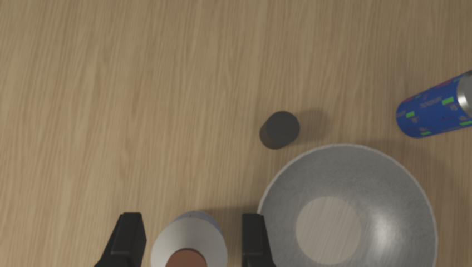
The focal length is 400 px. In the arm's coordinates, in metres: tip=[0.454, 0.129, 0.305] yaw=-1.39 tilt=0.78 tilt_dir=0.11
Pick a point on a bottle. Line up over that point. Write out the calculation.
Bottle: at (190, 240)
Going straight down, the gripper lands at: (203, 199)
Offset right in the picture ~ -0.008 m
Offset up in the picture ~ -0.027 m
Picture right, in the arm's axes = (cos(yaw), sin(yaw)) = (cos(-1.39), sin(-1.39)) = (0.180, -0.984)
Picture up, in the arm's axes = (-sin(yaw), cos(yaw)) = (0.984, 0.180)
Move = offset right * picture right + offset up * picture up = -0.008 * (0.180, -0.984) + (-0.027) * (0.984, 0.180) = (-0.028, 0.003) m
Target = tip + move = (0.454, 0.129) + (-0.028, 0.003) = (0.426, 0.132) m
Distance to move = sqrt((-0.028)**2 + 0.003**2) = 0.028 m
Already lined up (within 0.02 m)? 0.028 >= 0.02, so no
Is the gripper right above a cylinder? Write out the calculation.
Cylinder: at (279, 130)
Going straight down, the gripper lands at: (203, 199)
Offset right in the picture ~ 0.082 m
Offset up in the picture ~ 0.076 m
Picture right, in the arm's axes = (cos(yaw), sin(yaw)) = (cos(-1.39), sin(-1.39)) = (0.180, -0.984)
Picture up, in the arm's axes = (-sin(yaw), cos(yaw)) = (0.984, 0.180)
Move = offset right * picture right + offset up * picture up = 0.082 * (0.180, -0.984) + 0.076 * (0.984, 0.180) = (0.090, -0.067) m
Target = tip + move = (0.454, 0.129) + (0.090, -0.067) = (0.544, 0.062) m
Distance to move = sqrt(0.090**2 + (-0.067)**2) = 0.112 m
Lined up (within 0.02 m)? 0.112 >= 0.02, so no
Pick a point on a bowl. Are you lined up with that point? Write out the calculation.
Bowl: at (348, 211)
Going straight down, the gripper lands at: (203, 199)
Offset right in the picture ~ 0.176 m
Offset up in the picture ~ -0.013 m
Picture right, in the arm's axes = (cos(yaw), sin(yaw)) = (cos(-1.39), sin(-1.39)) = (0.180, -0.984)
Picture up, in the arm's axes = (-sin(yaw), cos(yaw)) = (0.984, 0.180)
Move = offset right * picture right + offset up * picture up = 0.176 * (0.180, -0.984) + (-0.013) * (0.984, 0.180) = (0.019, -0.176) m
Target = tip + move = (0.454, 0.129) + (0.019, -0.176) = (0.473, -0.047) m
Distance to move = sqrt(0.019**2 + (-0.176)**2) = 0.177 m
Lined up (within 0.02 m)? 0.177 >= 0.02, so no
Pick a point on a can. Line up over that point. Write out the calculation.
Can: at (437, 108)
Going straight down, the gripper lands at: (203, 199)
Offset right in the picture ~ 0.239 m
Offset up in the picture ~ 0.098 m
Picture right, in the arm's axes = (cos(yaw), sin(yaw)) = (cos(-1.39), sin(-1.39)) = (0.180, -0.984)
Picture up, in the arm's axes = (-sin(yaw), cos(yaw)) = (0.984, 0.180)
Move = offset right * picture right + offset up * picture up = 0.239 * (0.180, -0.984) + 0.098 * (0.984, 0.180) = (0.139, -0.218) m
Target = tip + move = (0.454, 0.129) + (0.139, -0.218) = (0.593, -0.089) m
Distance to move = sqrt(0.139**2 + (-0.218)**2) = 0.259 m
Already lined up (within 0.02 m)? 0.259 >= 0.02, so no
